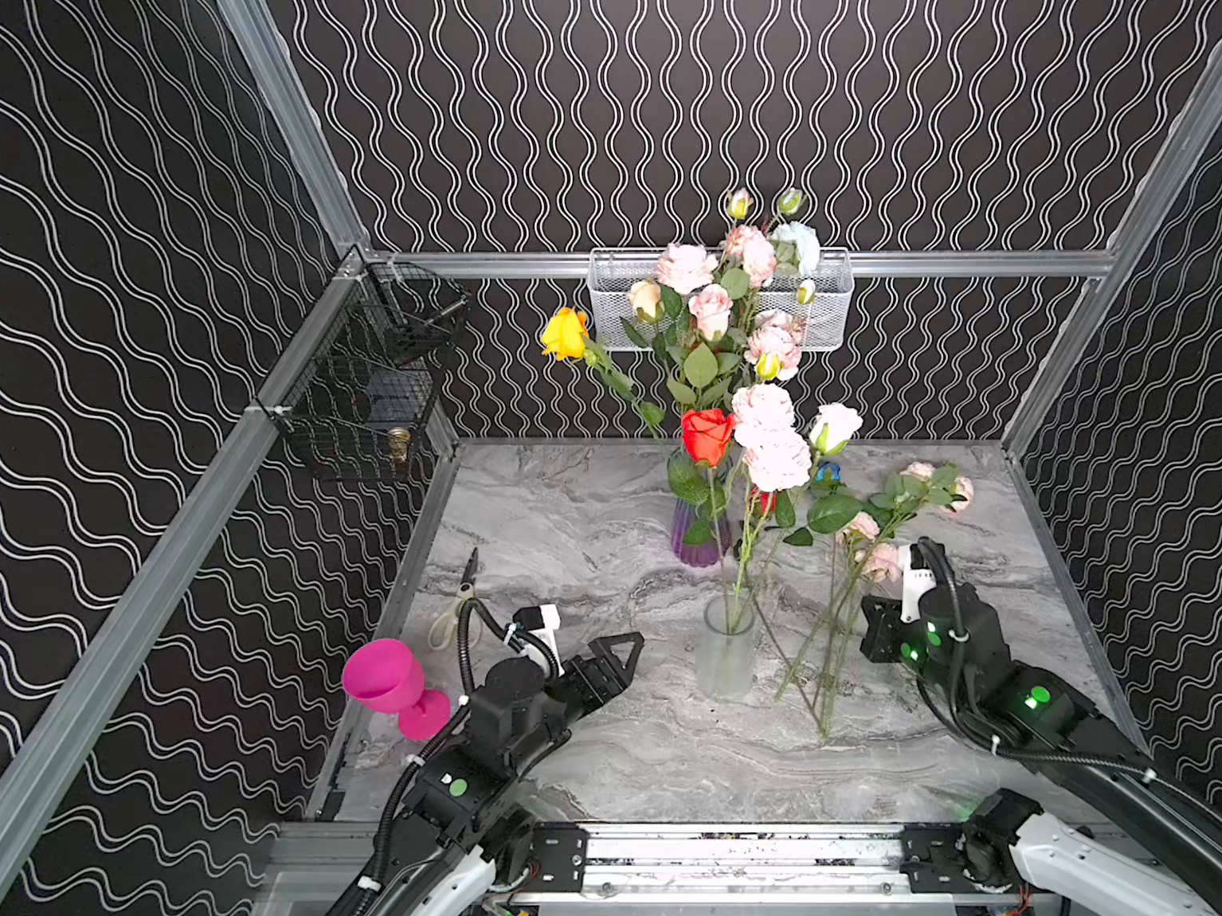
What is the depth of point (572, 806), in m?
0.801
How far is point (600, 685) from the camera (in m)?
0.670
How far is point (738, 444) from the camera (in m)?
0.644
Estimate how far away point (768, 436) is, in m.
0.643
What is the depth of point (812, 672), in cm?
91.9
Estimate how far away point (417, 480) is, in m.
1.163
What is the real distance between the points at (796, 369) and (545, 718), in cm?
52.3
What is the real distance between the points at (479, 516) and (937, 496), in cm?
84.1
